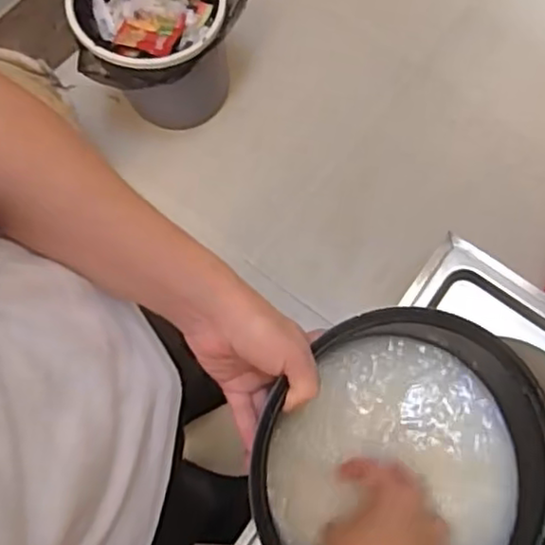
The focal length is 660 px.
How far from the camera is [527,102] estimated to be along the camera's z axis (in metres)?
1.35

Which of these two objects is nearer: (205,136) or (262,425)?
(262,425)

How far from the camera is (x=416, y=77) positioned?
56.10 inches

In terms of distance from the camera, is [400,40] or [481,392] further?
[400,40]

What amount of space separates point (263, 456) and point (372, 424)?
11.8 cm

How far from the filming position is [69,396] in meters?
0.34

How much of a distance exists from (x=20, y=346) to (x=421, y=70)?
1285 millimetres

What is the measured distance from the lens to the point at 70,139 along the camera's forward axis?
382 mm

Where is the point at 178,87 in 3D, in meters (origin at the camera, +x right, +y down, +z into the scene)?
(-0.180, -0.363, 1.312)

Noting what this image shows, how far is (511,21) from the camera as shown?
140.3cm

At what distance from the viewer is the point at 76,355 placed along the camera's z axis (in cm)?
35.6

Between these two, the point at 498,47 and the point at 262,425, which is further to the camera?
the point at 498,47

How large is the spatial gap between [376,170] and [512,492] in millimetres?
971

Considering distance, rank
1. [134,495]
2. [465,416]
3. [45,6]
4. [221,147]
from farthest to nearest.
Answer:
[221,147]
[45,6]
[465,416]
[134,495]

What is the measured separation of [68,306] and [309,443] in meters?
0.22

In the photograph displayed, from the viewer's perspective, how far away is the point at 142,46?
3.910ft

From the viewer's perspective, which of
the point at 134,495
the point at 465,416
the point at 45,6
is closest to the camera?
the point at 134,495

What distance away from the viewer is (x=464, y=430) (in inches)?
19.70

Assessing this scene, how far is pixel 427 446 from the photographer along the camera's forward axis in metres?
0.50

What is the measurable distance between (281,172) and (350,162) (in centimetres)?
14.8

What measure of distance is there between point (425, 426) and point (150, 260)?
24.8 centimetres

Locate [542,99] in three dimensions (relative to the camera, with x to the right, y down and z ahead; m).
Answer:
(0.581, -0.372, 1.347)

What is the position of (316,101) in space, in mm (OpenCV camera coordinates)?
(95, -372, 1421)
